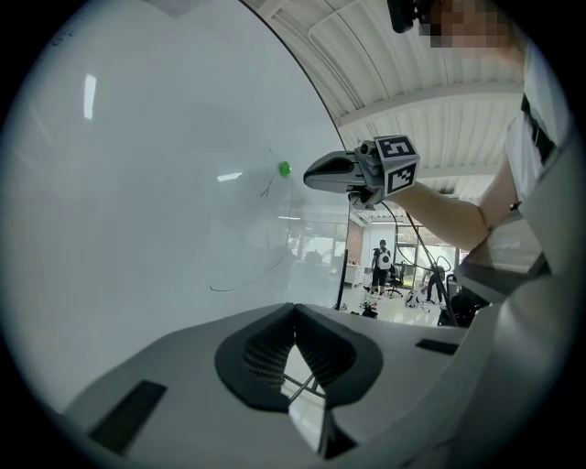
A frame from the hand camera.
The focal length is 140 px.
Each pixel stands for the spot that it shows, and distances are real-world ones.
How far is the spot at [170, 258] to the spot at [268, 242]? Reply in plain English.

Around 16.6 cm, point to point.

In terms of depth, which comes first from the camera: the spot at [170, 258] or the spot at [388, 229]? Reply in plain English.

The closer one is the spot at [170, 258].

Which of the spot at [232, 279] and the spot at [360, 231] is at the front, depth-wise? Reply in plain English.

The spot at [232, 279], I think.

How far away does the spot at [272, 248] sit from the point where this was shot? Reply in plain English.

That's 27.4 cm.

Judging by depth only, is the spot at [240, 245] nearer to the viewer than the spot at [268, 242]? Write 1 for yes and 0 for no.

1

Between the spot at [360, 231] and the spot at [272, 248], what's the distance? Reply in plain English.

594.0 cm

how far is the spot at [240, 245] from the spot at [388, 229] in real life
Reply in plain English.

It's about 587.3 cm.

